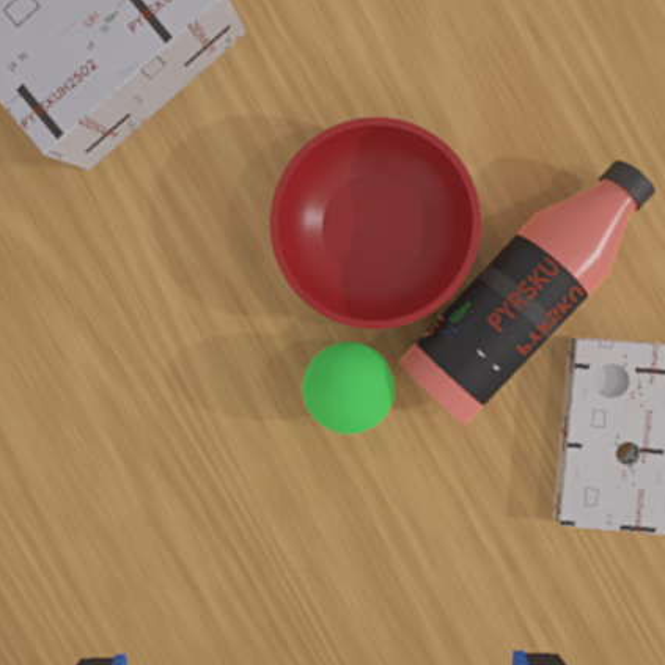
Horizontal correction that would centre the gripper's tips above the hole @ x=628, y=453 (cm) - 18.0 cm
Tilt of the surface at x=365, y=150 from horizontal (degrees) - 44°
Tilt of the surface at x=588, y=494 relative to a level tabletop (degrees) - 0°
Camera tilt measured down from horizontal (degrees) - 84°
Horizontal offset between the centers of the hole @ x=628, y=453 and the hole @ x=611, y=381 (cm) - 4.7 cm
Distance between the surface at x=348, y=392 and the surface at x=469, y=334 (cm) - 7.7 cm
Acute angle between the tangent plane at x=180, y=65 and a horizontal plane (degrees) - 90°
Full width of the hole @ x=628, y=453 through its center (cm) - 1.5 cm
